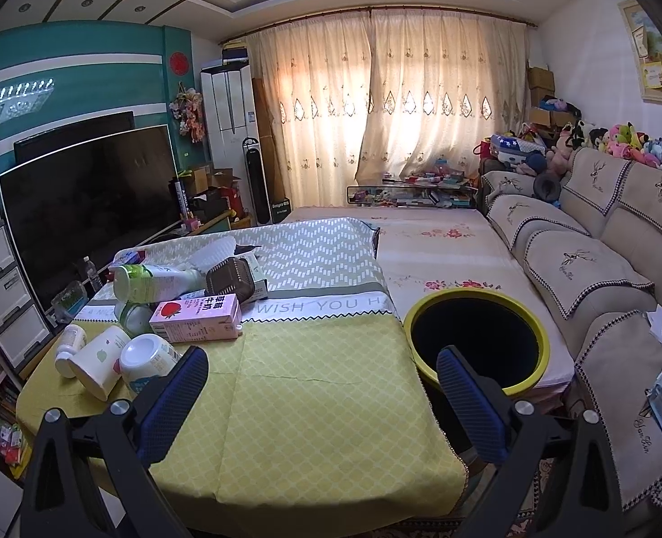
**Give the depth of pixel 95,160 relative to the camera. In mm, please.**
1191

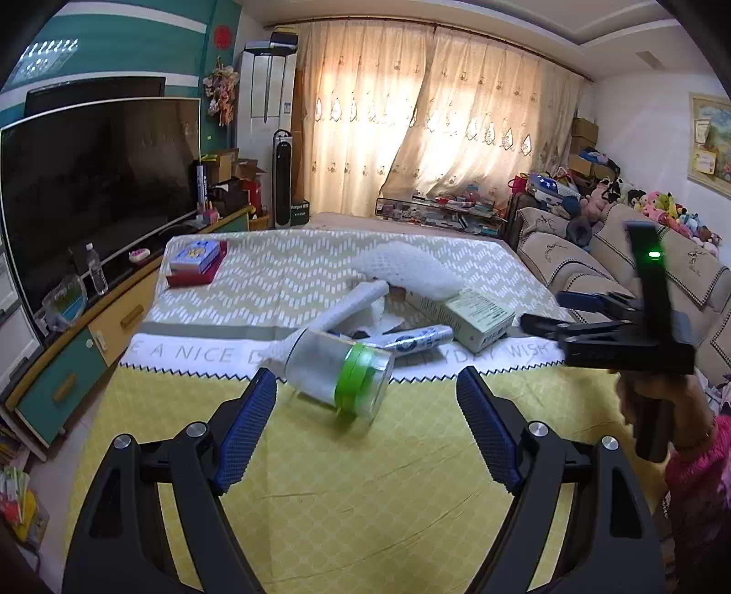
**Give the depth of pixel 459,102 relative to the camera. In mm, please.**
2142

